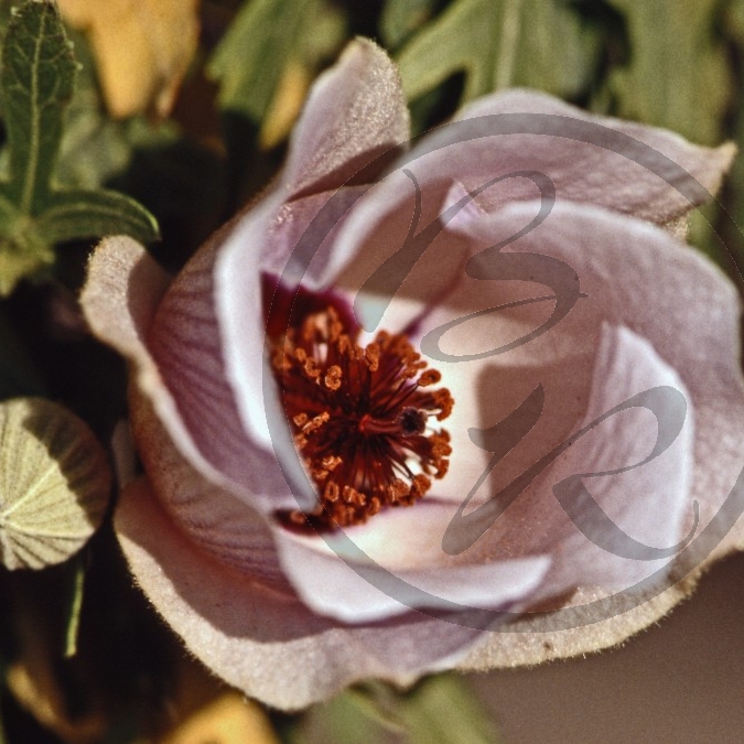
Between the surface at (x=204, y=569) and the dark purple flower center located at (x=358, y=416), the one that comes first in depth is the surface at (x=204, y=569).
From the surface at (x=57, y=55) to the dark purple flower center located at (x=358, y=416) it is 5.2 centimeters.
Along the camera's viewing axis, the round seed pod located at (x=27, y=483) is 15.0 centimeters out.
